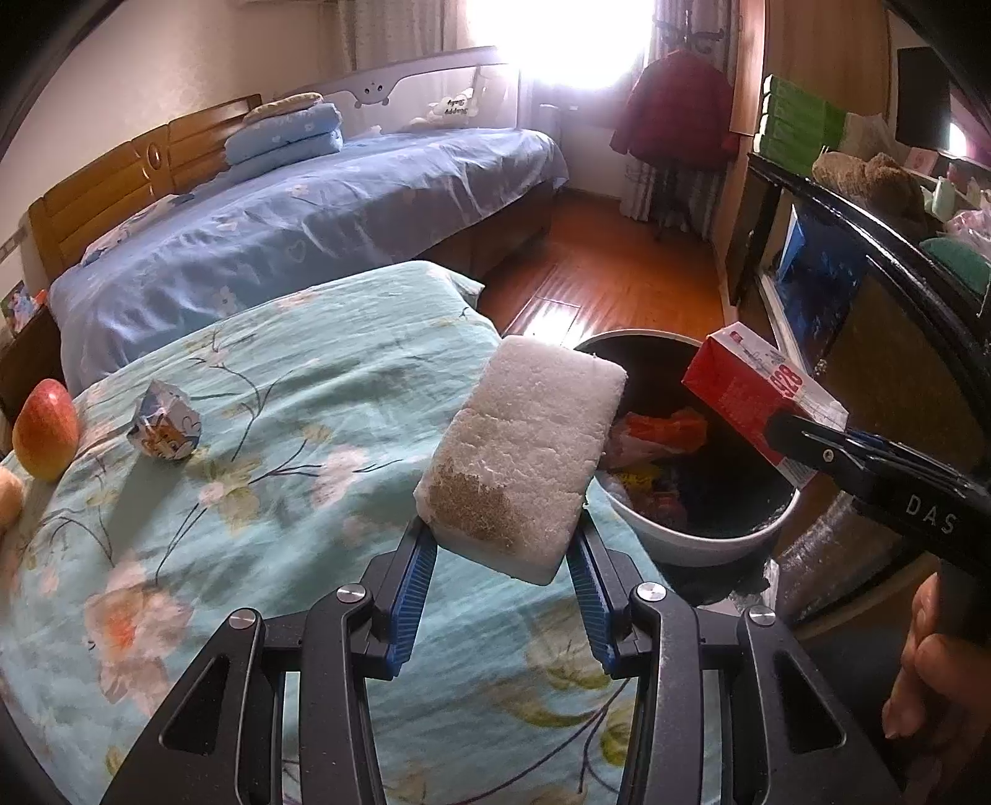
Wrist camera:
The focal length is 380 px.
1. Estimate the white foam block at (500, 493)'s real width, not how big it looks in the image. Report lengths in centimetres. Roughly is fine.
roughly 4 cm
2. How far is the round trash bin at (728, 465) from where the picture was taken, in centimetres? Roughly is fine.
roughly 31 cm
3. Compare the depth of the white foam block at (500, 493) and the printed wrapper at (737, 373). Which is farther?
the printed wrapper
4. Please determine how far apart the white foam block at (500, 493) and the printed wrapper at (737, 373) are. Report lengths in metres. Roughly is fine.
roughly 0.12 m
